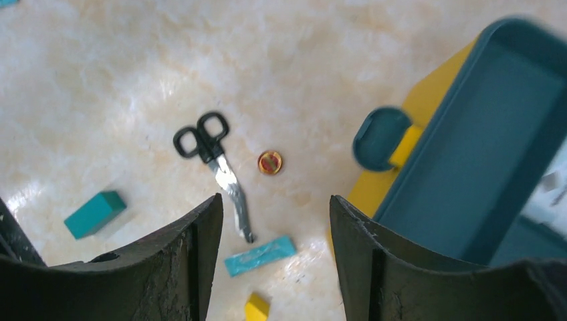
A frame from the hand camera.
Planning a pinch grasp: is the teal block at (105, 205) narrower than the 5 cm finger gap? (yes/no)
yes
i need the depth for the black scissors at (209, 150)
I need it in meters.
About 0.312 m.
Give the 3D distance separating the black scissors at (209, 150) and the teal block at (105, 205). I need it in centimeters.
11.9 cm or so.
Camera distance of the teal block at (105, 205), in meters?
Maybe 0.294 m.
